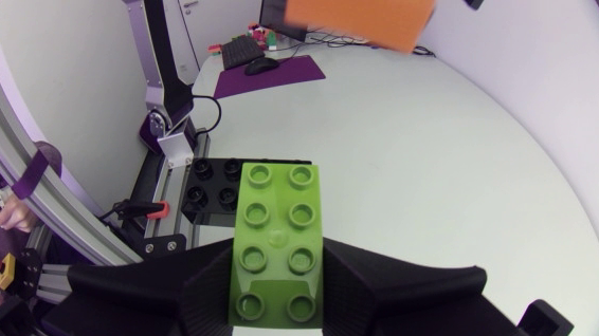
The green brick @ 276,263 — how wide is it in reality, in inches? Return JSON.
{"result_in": 1.3}
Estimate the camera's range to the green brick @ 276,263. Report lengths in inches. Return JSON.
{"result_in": 3.3}
